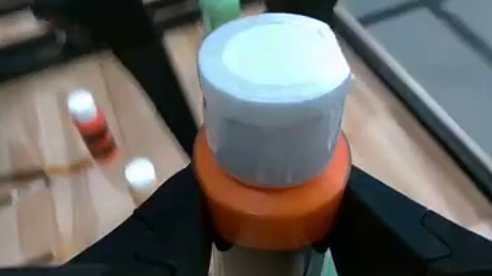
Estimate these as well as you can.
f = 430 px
which direction does the white cap at [271, 62] need to be dragged to reach the orange bottle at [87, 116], right or left? left
Is the white cap at [271, 62] less wide than 6 centimetres? yes
would the orange bottle travel farther from the camera or closer to it on its way to the white cap at [271, 62]? closer
Regarding the picture, is the orange bottle down or up from the white cap at [271, 62]? down
